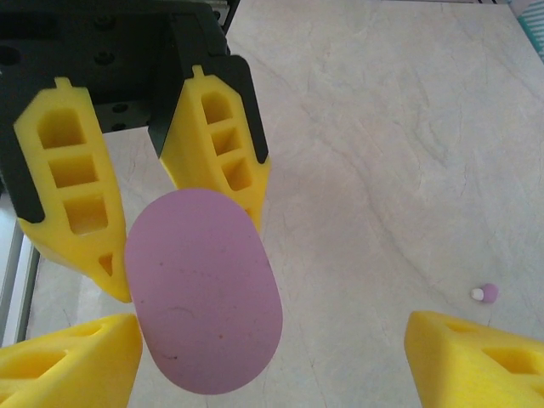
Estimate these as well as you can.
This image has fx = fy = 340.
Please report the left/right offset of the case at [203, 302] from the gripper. left by 1.9 cm
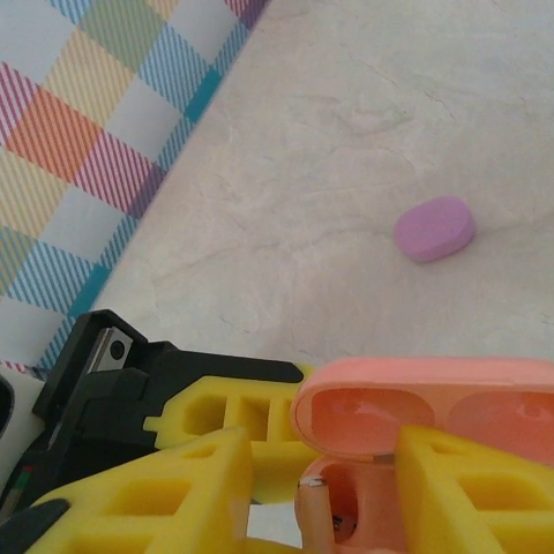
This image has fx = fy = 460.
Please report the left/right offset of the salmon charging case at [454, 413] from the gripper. right by 2.5 cm
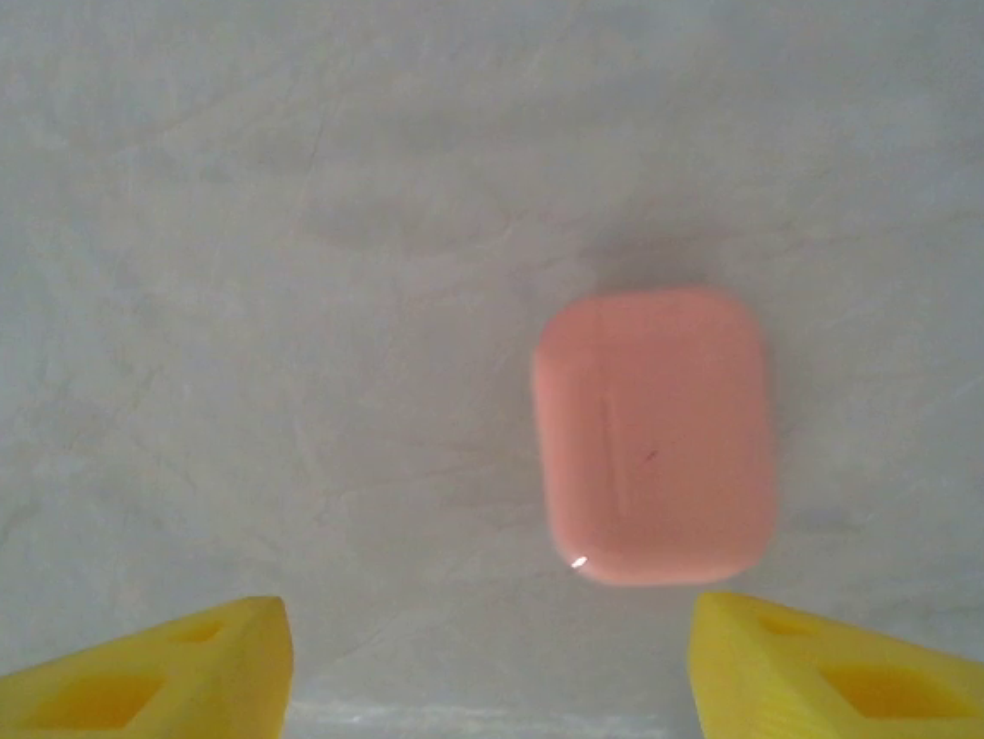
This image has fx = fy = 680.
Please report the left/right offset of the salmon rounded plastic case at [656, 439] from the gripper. right by 3.3 cm
